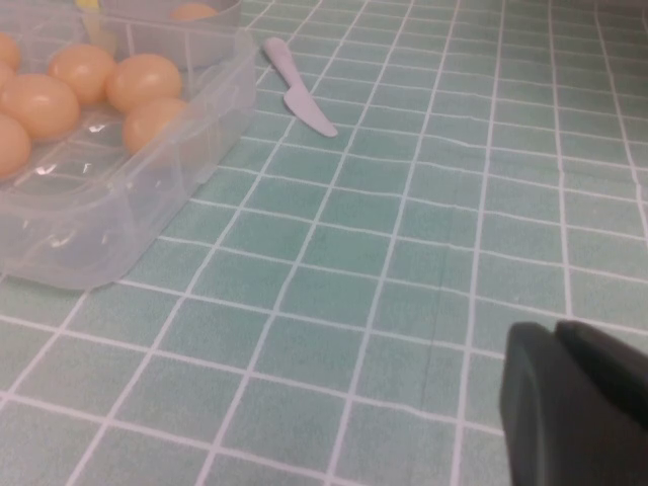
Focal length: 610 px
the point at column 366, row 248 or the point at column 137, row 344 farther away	the point at column 366, row 248
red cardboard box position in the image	not visible
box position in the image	column 133, row 213
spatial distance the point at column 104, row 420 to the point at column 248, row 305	87 mm
